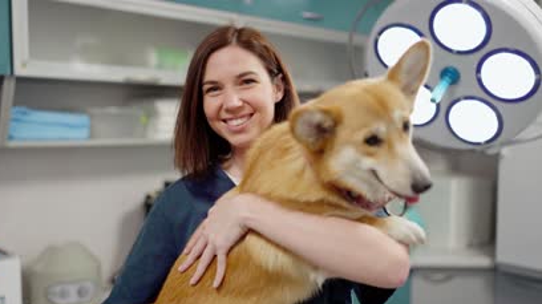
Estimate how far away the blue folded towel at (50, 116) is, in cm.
196.0
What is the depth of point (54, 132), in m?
1.950
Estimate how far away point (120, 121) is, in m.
2.201
